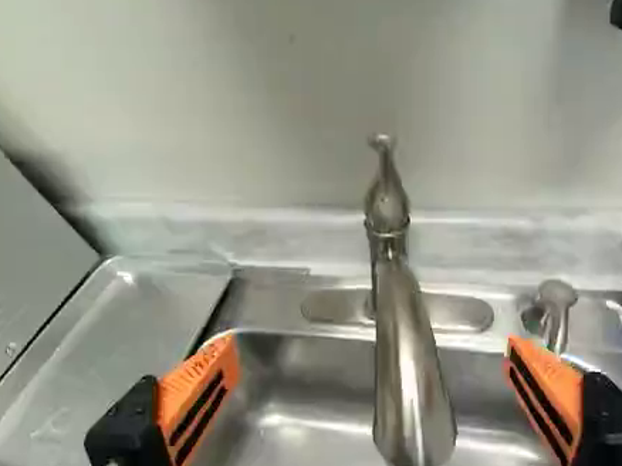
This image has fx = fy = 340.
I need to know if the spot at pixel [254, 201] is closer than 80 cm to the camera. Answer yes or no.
yes
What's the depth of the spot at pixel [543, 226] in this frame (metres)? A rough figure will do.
The depth is 0.39 m.
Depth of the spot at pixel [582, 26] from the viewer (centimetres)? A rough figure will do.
Somewhere near 28 cm.
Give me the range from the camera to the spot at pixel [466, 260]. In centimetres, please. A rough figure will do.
46 cm.
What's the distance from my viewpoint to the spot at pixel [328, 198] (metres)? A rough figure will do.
The spot at pixel [328, 198] sits about 0.49 m away.
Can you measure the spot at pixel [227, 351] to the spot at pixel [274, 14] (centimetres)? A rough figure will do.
The distance is about 32 cm.
